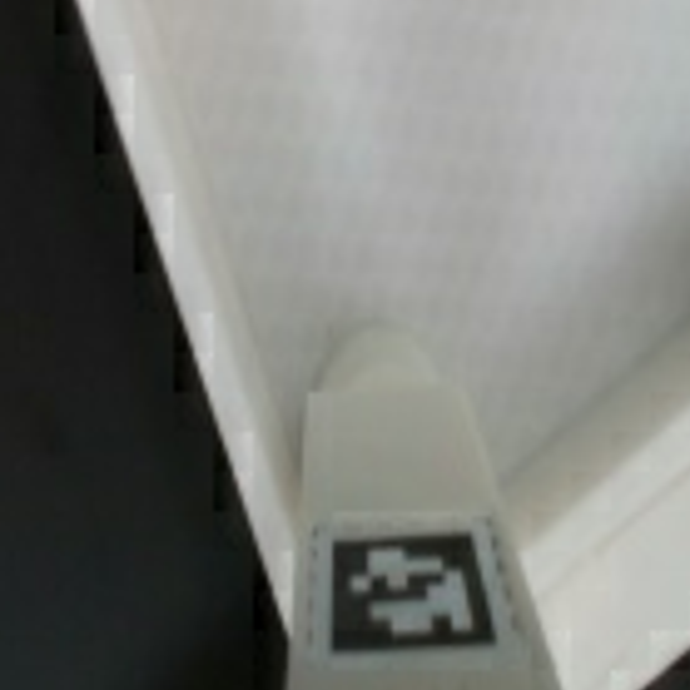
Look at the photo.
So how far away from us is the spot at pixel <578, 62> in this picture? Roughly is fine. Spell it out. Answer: seventeen centimetres
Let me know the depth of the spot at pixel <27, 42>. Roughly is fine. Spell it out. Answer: seventeen centimetres
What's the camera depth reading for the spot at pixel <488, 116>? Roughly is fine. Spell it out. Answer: eighteen centimetres
